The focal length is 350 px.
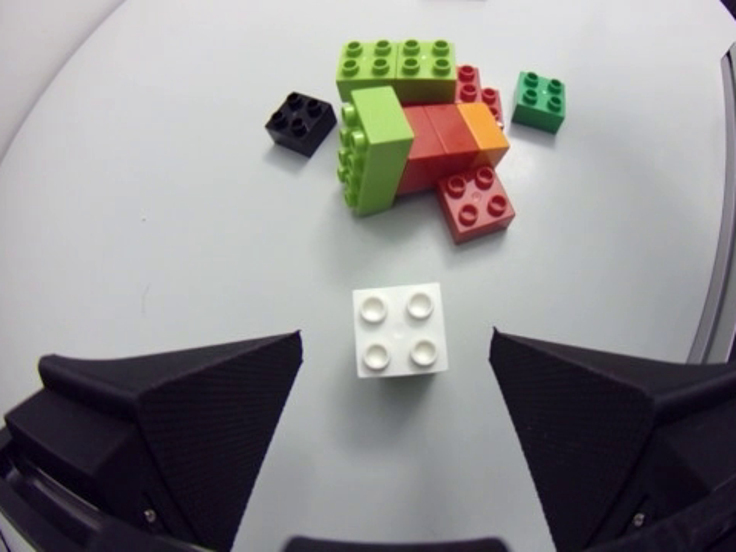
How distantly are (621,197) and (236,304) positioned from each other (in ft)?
0.794

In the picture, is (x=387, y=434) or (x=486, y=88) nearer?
(x=387, y=434)

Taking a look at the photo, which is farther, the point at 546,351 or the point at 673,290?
the point at 673,290

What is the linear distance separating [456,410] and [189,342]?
0.157 metres

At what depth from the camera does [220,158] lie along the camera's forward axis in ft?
0.710

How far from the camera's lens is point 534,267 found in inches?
6.73

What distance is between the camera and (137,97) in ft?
0.839

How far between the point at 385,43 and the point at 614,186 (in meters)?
0.163

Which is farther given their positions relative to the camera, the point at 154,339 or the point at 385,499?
the point at 154,339

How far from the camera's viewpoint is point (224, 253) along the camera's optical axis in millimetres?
199

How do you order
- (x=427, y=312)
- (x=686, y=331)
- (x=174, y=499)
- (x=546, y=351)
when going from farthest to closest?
(x=686, y=331)
(x=427, y=312)
(x=546, y=351)
(x=174, y=499)

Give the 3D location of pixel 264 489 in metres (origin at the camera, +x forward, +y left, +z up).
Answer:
(0.165, 0.060, -0.122)

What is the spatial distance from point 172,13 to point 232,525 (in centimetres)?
50.0

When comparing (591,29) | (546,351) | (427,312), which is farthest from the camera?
(591,29)

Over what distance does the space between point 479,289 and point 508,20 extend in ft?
0.745

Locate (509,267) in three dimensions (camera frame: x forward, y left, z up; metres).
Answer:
(0.173, -0.075, 0.004)

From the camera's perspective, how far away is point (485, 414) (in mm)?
159

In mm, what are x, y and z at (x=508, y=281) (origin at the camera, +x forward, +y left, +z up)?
(172, -73, -4)

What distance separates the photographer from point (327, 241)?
0.626 ft

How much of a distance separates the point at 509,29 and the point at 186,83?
11.06 inches

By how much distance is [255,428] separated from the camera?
3.40 inches

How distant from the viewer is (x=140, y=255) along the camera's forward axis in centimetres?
21.1

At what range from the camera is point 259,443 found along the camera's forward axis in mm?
89
